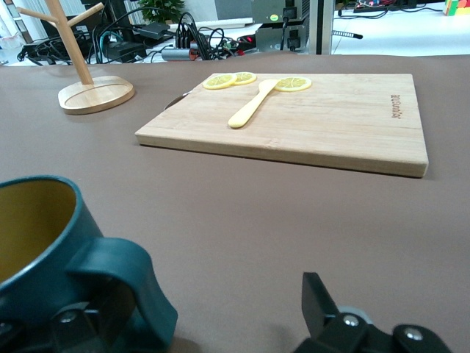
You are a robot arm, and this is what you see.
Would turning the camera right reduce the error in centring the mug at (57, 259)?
no
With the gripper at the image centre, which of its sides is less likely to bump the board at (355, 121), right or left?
left
